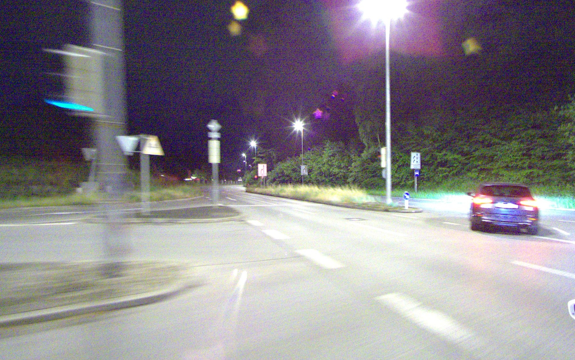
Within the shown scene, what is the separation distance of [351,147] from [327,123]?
11.9 metres

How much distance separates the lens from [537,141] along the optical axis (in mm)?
22230

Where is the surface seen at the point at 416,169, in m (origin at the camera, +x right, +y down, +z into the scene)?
(13.01, -0.98, 30.22)

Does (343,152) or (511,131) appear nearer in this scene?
(511,131)

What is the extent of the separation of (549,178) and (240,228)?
2463 centimetres

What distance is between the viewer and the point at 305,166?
165 ft

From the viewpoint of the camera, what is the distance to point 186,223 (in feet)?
33.5

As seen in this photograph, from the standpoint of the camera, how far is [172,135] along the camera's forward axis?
485 inches

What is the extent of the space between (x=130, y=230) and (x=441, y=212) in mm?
13612

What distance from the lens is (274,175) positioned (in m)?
61.0

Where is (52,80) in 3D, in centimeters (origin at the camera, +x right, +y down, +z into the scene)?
(-310, -126, 402)

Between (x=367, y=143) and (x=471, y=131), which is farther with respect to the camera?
(x=367, y=143)

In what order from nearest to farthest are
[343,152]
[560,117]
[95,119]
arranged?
[95,119], [560,117], [343,152]

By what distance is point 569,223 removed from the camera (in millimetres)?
11290

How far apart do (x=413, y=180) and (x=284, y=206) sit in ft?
60.3

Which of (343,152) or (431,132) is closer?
(431,132)

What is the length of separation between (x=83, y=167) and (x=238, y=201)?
16.2 meters

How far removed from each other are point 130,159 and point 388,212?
1678 inches

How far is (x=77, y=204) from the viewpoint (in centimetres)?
1610

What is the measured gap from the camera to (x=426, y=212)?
1445cm

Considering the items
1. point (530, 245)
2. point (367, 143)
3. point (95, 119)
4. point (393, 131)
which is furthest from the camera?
point (367, 143)

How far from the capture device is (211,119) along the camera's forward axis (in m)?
15.2

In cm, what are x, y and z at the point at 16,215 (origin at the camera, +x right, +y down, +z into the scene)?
(-1042, 132, 1170)
